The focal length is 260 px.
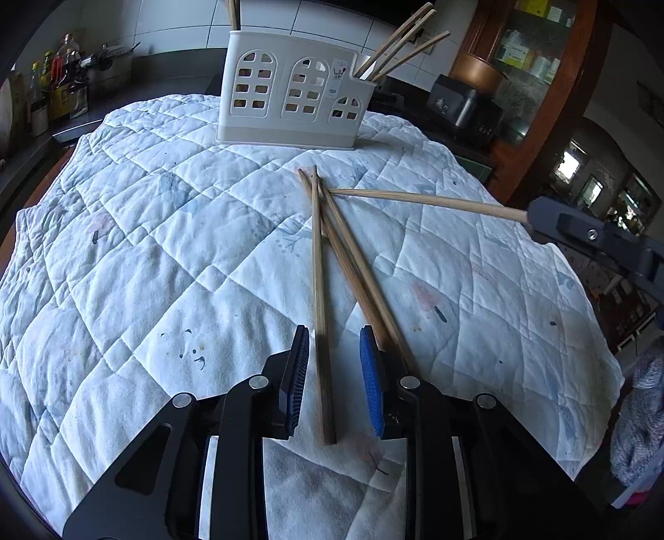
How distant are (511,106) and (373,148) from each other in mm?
1049

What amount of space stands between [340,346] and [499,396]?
0.407 feet

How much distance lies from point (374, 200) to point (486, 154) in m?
0.966

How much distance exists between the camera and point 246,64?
19.5cm

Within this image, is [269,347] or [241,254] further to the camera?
[241,254]

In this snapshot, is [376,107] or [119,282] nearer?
[119,282]

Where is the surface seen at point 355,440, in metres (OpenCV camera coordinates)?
(0.010, 0.084, 0.105)

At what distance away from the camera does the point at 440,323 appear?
6.64 inches

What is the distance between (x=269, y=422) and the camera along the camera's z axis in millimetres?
66

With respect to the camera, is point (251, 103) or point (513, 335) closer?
point (513, 335)

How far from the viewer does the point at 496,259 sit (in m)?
0.257

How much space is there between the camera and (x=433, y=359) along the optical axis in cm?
14.8

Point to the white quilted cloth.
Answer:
(166, 249)

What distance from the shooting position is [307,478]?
3.43 inches

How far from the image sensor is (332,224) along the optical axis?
0.206 meters

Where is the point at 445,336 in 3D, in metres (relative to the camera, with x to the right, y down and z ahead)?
(0.077, 0.047, 0.162)

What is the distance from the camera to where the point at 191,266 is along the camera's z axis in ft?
0.476

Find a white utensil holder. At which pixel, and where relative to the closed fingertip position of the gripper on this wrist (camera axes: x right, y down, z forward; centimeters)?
(291,94), offset (-5.0, -23.3, 10.9)

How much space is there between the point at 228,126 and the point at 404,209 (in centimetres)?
22.4
